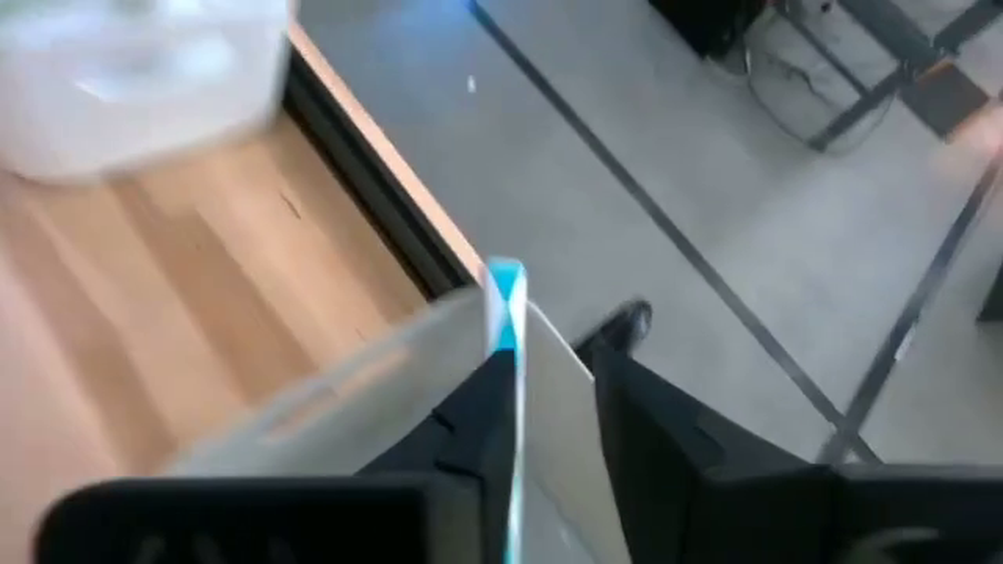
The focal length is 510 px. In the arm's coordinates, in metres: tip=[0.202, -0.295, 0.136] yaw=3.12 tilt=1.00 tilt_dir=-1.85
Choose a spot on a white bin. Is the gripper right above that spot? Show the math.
White bin: at (361, 415)
Going straight down, the gripper lands at: (412, 496)
Offset right in the image ~ -0.029 m
Offset up in the image ~ 0.028 m
Image right, in the arm's axes = (cos(yaw), sin(yaw)) = (cos(3.12), sin(3.12)) = (-1.000, 0.022)
Image up, in the arm's axes = (-sin(yaw), cos(yaw)) = (-0.022, -1.000)
Move = offset right * image right + offset up * image up = -0.029 * (-1.000, 0.022) + 0.028 * (-0.022, -1.000) = (0.028, -0.029) m
New position = tip + move = (0.202, -0.295) + (0.028, -0.029) = (0.230, -0.324) m
Length of the move = sqrt(0.028**2 + (-0.029)**2) = 0.040 m
Lined up (within 0.02 m)? 0.040 >= 0.02, so no
